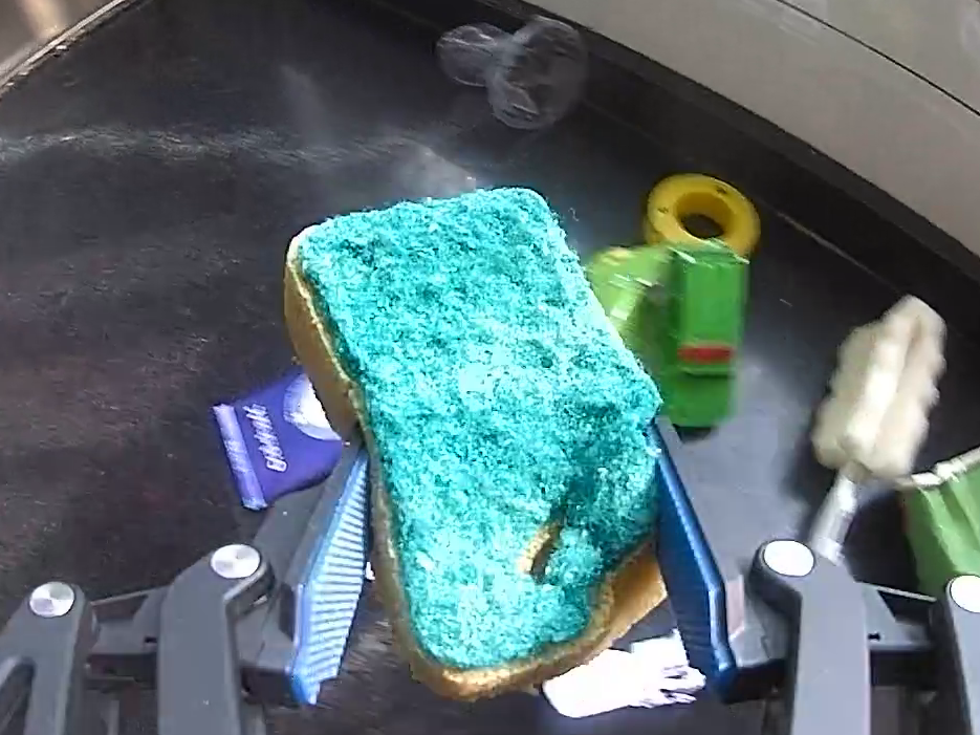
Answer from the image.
Compute the depth of the green-topped sponge at (454, 328) in camera coordinates.
[A] 16.5 centimetres [B] 11.5 centimetres
B
will need to grip the green-topped sponge at (454, 328), how wide is it
[A] 5.0 centimetres [B] 3.4 centimetres [C] 2.4 centimetres [D] 7.2 centimetres
A
